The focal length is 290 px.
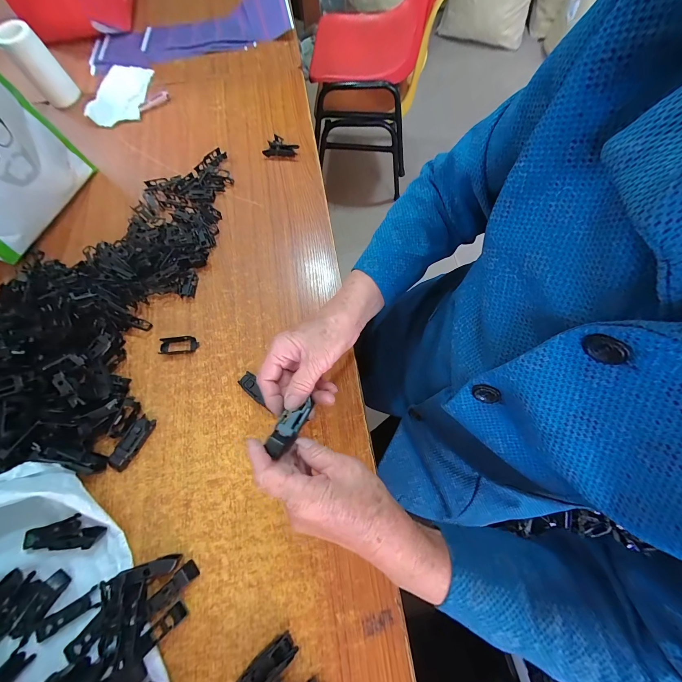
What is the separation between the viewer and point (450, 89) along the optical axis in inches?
54.12

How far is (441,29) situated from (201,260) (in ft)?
5.167

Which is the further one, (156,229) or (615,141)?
(156,229)

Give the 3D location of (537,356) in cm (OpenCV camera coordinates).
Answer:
(12.9, 1.0, 18.8)

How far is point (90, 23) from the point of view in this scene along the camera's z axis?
623 mm

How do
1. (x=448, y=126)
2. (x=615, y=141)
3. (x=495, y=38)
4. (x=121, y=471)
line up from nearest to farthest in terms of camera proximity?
1. (x=615, y=141)
2. (x=121, y=471)
3. (x=495, y=38)
4. (x=448, y=126)

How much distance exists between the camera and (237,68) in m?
0.570

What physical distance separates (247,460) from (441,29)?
1.798m

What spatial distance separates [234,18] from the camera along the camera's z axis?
0.576 meters

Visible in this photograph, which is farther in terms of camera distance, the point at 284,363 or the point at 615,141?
the point at 284,363

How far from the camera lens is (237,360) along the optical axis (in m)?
0.392

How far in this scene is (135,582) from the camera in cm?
29.2

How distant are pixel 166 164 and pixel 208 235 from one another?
0.639ft

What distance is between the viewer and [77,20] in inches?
24.15

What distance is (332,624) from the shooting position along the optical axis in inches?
11.67

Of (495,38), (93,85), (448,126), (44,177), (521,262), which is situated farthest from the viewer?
(448,126)

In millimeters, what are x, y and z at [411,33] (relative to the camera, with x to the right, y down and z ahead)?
(216, -944, 881)

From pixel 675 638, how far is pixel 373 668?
248 millimetres

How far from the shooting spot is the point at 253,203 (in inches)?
18.81

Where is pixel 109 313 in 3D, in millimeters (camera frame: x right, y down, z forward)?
(-306, -37, 380)

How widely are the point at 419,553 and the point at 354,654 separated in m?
0.181

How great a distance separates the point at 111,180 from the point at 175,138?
136 millimetres
